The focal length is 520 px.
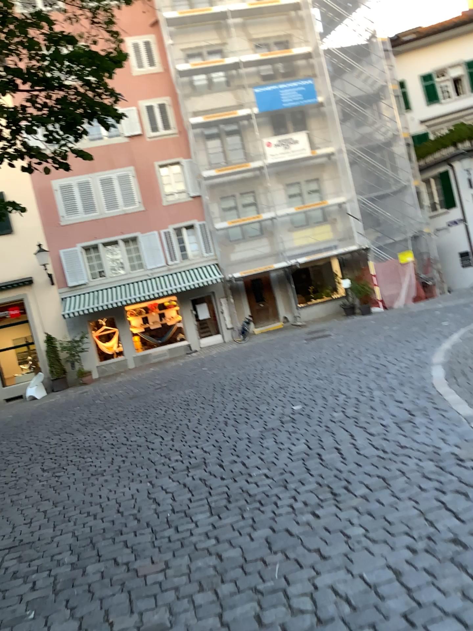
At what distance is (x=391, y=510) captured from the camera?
3.12 meters

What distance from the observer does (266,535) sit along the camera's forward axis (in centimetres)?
316

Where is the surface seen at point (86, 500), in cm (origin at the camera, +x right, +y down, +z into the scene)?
(-128, 165, 452)

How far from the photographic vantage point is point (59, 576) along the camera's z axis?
10.3 feet

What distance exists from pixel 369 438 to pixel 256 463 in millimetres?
1016

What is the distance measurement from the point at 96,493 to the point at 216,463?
3.63ft

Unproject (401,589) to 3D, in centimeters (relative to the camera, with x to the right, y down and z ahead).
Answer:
(74, 125, 233)

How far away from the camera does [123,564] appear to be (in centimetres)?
316

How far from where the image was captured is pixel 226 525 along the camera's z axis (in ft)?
11.3

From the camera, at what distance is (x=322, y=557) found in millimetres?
2756

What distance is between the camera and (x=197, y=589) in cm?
271

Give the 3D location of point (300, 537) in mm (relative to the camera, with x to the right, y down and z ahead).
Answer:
(377, 1322, 3031)

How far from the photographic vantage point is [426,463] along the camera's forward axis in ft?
12.3

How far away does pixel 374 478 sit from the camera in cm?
367
